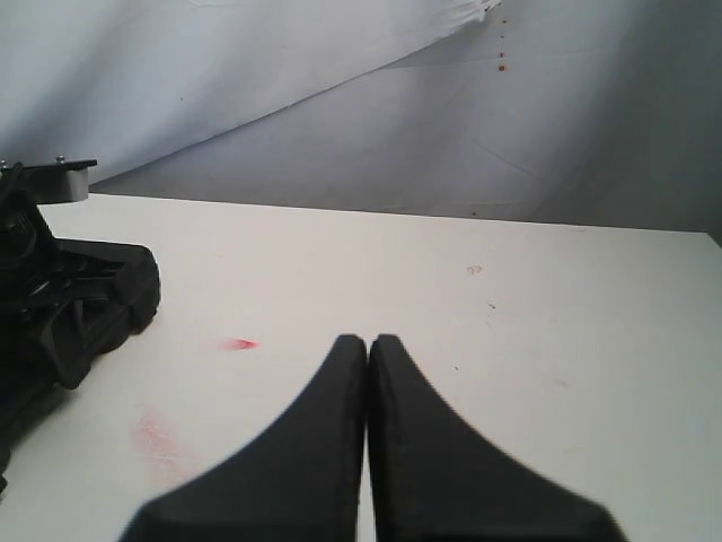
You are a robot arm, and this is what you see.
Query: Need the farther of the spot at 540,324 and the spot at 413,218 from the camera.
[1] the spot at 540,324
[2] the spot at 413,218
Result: 2
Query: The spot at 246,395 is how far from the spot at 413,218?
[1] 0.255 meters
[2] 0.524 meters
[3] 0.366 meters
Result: 3
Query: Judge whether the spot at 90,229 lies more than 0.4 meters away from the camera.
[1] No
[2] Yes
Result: 2
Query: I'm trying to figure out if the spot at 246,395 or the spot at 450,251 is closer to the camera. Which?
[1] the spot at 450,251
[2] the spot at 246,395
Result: 2
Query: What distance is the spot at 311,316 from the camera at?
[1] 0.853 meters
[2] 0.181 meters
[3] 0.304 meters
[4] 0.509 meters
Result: 4
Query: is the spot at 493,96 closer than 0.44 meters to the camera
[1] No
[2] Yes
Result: 1
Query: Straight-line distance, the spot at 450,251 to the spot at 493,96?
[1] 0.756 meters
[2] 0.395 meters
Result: 2
